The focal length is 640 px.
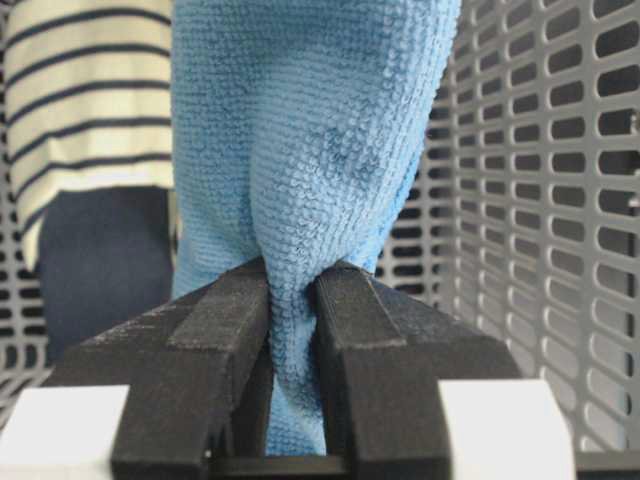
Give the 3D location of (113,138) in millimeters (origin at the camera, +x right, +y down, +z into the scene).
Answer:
(-103, -52, 337)

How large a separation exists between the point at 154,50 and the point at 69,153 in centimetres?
7.2

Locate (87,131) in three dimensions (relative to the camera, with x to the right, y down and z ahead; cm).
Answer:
(-11.7, -5.5, 33.6)

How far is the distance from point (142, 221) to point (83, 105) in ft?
0.26

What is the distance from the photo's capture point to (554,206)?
304 mm

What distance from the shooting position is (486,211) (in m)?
0.40

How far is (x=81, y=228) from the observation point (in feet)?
1.25

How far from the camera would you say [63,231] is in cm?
37.9

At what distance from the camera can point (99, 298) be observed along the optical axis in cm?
38.2

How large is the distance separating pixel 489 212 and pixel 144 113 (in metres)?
0.22

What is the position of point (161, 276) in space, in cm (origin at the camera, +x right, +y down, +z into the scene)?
(-8.9, 2.5, 38.5)

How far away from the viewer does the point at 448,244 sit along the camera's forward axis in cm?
45.5

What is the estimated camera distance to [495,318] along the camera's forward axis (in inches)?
15.41

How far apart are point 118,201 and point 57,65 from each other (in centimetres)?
8.4

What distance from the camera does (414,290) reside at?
47.2 centimetres

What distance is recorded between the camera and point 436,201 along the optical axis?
0.46 meters

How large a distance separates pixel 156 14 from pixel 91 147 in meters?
0.08

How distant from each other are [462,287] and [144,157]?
230 millimetres
